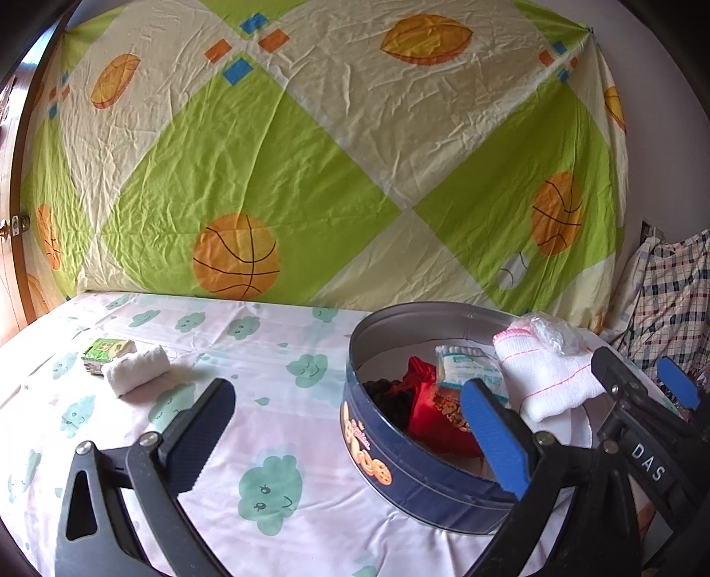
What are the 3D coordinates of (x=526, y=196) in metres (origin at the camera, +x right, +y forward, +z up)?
(0.304, 0.361, 0.182)

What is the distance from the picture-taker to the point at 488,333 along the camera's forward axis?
0.331m

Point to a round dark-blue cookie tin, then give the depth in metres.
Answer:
(422, 480), 0.122 metres

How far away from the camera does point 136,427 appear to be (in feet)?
0.557

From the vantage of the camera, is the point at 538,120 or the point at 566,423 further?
the point at 538,120

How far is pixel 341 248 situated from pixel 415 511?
340 mm

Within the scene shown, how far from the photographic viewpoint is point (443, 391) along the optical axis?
17.8cm

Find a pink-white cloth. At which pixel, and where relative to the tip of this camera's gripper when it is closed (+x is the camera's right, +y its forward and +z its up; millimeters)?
(546,375), offset (176, 57, -29)

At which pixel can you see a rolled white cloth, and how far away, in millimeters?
(136, 371), 208 millimeters

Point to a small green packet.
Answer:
(104, 351)

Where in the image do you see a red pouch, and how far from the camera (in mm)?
[426,413], 159 mm

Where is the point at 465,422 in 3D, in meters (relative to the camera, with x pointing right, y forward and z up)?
(0.080, 0.158, -0.080)

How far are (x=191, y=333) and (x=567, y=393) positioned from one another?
439 mm

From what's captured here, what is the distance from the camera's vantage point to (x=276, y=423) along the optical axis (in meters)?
0.214

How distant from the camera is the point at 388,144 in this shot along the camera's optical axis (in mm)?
320

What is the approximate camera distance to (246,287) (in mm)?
419

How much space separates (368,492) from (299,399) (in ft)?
0.380

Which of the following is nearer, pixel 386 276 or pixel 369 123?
pixel 369 123

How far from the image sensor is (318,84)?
28.0 cm

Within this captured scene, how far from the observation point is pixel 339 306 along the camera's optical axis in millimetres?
447

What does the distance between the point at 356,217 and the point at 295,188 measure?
95 millimetres

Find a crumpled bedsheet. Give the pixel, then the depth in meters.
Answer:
[275,178], 0.333 meters

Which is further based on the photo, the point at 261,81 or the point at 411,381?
the point at 261,81
